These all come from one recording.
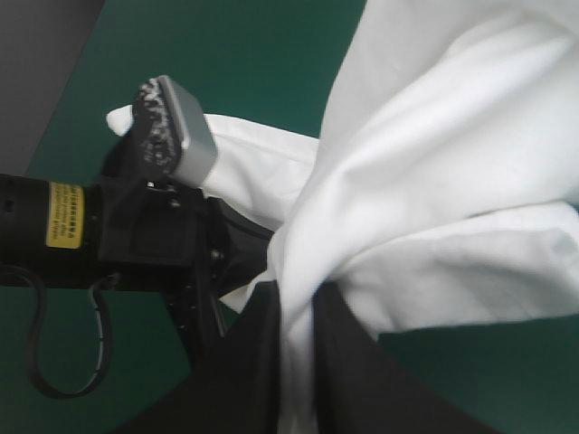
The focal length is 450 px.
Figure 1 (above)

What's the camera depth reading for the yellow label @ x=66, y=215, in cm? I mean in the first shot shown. About 22.1 cm
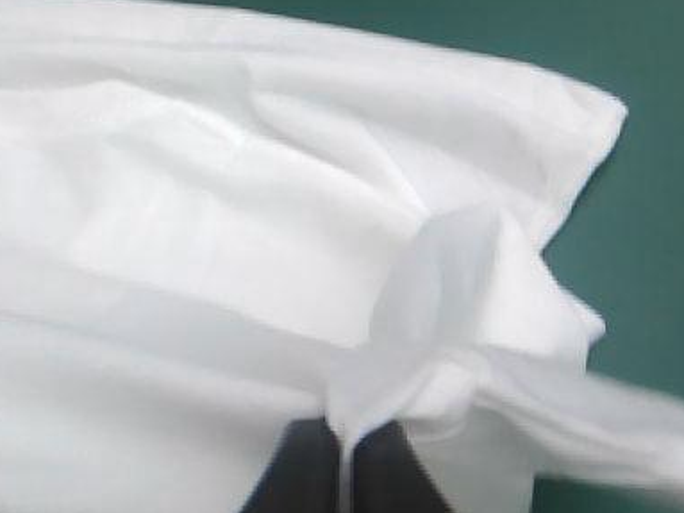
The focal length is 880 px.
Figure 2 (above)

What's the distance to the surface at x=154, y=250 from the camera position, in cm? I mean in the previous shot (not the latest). About 23.3 cm
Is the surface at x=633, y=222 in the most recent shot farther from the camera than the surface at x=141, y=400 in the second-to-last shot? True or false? False
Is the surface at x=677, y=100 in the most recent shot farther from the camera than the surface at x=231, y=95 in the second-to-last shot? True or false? False
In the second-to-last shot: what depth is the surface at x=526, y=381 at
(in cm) About 22.5 cm
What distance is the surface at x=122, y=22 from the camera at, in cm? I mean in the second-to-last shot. About 63.8 cm
